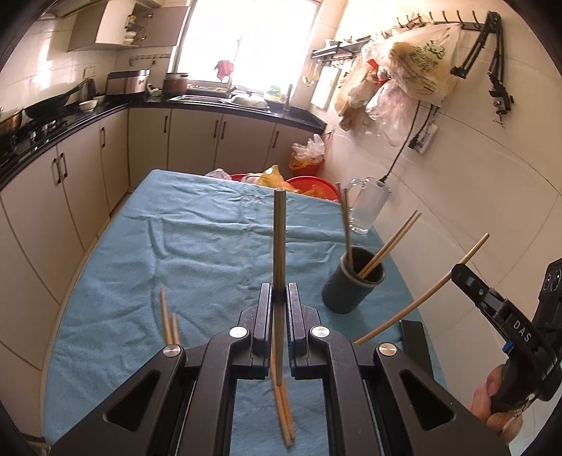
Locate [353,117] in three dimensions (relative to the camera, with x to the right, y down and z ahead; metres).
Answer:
(0.392, -0.609, 0.968)

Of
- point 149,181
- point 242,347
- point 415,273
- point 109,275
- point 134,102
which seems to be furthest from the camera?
point 134,102

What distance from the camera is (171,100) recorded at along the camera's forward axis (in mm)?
1157

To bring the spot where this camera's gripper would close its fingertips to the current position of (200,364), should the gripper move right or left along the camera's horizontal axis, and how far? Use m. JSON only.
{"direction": "left", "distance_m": 0.027}

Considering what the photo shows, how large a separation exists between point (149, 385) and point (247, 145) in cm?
152.6

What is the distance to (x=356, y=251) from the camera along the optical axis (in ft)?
1.192

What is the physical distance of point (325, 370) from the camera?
64 millimetres

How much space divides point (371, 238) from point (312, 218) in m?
0.192

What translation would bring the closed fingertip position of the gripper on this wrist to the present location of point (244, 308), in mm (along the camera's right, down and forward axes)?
(-55, 83, 192)

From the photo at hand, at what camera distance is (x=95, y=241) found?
102.7 centimetres

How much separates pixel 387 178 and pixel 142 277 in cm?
84.2

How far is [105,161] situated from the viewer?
38.75 inches

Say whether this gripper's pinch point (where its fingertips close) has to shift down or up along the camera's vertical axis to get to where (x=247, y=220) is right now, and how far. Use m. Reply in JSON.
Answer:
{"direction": "up", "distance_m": 0.064}

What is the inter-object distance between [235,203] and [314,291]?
286mm

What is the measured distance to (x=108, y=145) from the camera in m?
0.961

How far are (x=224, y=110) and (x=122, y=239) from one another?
1.211m

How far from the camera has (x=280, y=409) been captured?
0.685ft

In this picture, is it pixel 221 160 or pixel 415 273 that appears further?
pixel 221 160

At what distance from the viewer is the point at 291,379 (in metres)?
0.251

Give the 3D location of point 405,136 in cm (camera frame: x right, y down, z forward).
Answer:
(45.4, -35.1, 62.3)

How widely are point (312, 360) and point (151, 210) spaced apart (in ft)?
1.542

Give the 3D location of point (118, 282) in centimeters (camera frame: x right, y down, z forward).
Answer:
(-26.0, 7.9, 27.2)

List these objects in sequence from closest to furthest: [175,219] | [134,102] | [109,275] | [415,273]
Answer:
[109,275] → [175,219] → [415,273] → [134,102]

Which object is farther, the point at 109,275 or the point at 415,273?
the point at 415,273

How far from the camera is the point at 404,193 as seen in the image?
66.1 centimetres

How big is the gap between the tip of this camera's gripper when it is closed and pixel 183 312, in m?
0.223

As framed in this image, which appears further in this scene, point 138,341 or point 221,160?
point 221,160
